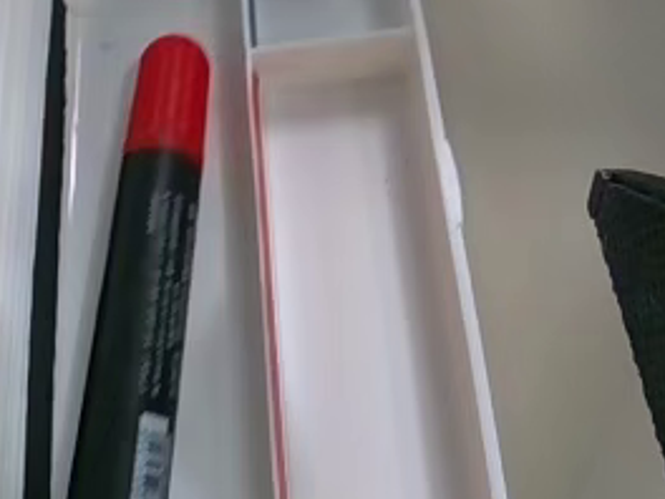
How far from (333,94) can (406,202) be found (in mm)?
29

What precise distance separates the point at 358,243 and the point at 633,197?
113 mm

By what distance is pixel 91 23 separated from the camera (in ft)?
0.77

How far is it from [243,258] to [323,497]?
0.165 feet

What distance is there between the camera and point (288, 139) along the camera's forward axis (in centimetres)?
21.6

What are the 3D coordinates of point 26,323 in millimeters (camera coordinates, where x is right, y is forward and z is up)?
(-62, 200, -15)

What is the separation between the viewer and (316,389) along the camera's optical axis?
200 millimetres

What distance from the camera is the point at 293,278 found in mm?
208

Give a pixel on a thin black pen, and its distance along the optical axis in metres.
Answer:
(51,273), 0.208 metres

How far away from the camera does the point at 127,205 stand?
0.661 feet

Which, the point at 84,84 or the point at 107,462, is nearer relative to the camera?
the point at 107,462

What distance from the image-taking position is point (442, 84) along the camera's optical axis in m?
0.22

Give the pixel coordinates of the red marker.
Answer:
(129, 477)

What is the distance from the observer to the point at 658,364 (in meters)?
0.10

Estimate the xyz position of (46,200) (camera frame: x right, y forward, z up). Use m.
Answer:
(-0.062, 0.213, 0.011)

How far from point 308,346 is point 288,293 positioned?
0.01 m

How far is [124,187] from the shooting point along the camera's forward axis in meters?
0.20
